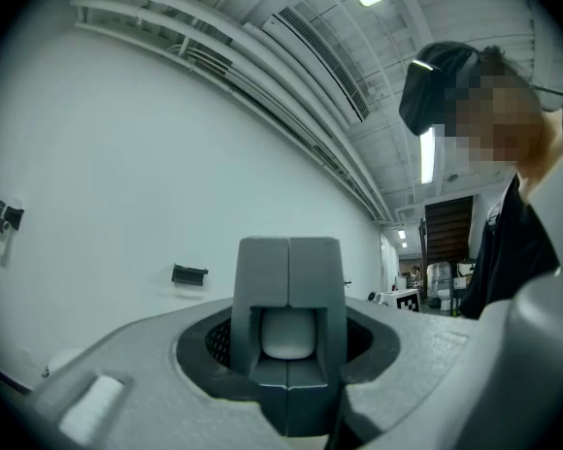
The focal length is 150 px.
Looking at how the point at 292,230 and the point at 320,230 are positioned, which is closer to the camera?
the point at 292,230

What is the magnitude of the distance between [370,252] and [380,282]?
1.201m

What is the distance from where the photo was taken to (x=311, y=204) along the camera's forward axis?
1.595m

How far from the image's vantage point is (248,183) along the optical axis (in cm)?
107.9

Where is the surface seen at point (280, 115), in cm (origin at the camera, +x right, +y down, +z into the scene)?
(-2.5, -114.2, 131.2)

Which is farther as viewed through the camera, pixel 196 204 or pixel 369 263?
pixel 369 263

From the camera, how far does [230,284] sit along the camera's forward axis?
86.9 cm

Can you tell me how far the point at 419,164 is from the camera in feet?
5.560

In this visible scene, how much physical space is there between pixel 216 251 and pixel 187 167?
0.555 meters

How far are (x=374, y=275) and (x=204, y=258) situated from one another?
137.13 inches

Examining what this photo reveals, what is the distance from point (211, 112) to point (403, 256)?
6655 millimetres

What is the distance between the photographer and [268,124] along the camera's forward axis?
1.335 meters

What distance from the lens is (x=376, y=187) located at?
6.911 ft

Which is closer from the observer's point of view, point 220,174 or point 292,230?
point 220,174

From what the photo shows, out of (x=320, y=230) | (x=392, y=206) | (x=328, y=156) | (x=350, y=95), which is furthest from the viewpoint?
(x=392, y=206)

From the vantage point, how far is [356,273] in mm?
2203

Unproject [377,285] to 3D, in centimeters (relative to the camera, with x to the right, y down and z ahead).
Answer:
(232.5, 151.1, 304.1)

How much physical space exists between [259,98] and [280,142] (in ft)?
1.599

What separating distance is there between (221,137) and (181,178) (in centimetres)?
46.7

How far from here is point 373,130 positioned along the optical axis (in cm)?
149.4

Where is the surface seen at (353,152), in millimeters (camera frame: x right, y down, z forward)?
(859, -867, 1519)

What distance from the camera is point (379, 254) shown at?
11.439 feet

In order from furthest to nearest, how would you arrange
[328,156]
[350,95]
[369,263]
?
[369,263], [328,156], [350,95]
